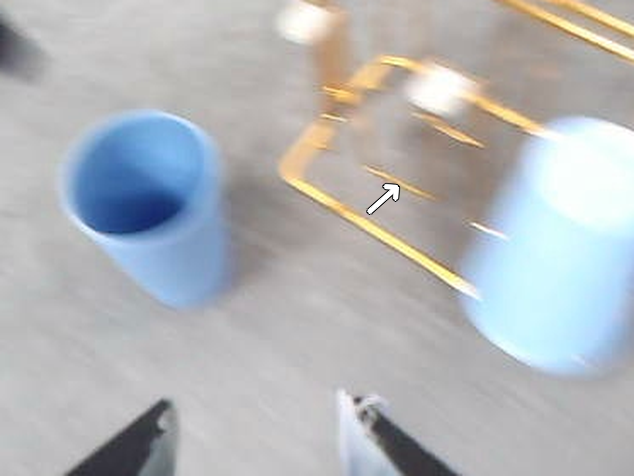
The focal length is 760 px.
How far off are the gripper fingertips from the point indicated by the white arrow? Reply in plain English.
388 mm away.
